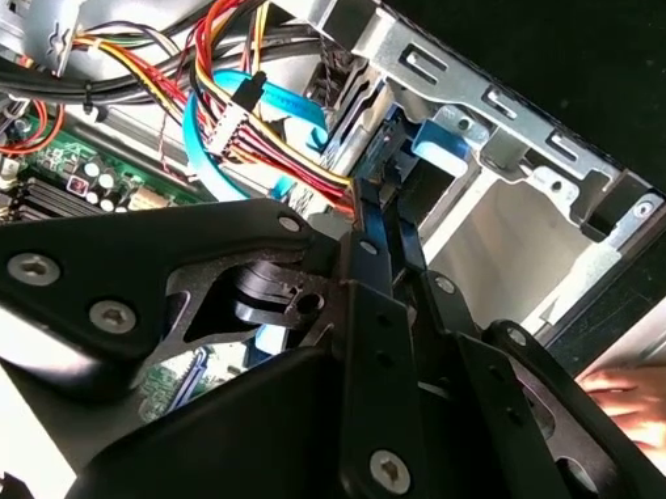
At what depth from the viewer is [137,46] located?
0.270 metres

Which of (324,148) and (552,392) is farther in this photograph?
(324,148)

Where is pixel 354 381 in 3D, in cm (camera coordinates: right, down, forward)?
(0.3, 2.0, 7.7)

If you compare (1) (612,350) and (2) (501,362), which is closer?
(2) (501,362)

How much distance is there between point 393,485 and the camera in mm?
63

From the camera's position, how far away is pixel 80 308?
71 mm

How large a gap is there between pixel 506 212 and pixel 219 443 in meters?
0.219

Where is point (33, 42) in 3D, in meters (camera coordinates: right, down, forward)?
(-0.132, -0.091, 0.230)

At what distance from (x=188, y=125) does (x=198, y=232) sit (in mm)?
67

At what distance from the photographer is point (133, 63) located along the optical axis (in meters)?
0.224

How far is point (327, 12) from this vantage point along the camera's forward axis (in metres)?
0.124

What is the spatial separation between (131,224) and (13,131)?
25.2 centimetres

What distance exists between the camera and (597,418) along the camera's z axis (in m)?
0.104

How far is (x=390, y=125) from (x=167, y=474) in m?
0.121

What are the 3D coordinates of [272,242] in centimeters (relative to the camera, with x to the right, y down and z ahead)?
(-1.2, -0.1, 10.5)

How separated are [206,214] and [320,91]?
0.585ft

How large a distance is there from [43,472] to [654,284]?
0.530 ft

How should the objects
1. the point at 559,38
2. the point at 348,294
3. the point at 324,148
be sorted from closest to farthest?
the point at 348,294
the point at 559,38
the point at 324,148

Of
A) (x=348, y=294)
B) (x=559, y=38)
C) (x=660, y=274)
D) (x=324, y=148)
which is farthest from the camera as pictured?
(x=324, y=148)

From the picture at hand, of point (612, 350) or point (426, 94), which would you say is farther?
point (612, 350)

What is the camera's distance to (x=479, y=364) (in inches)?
3.71

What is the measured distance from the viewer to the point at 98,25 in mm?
258

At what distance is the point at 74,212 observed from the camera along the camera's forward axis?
0.312m
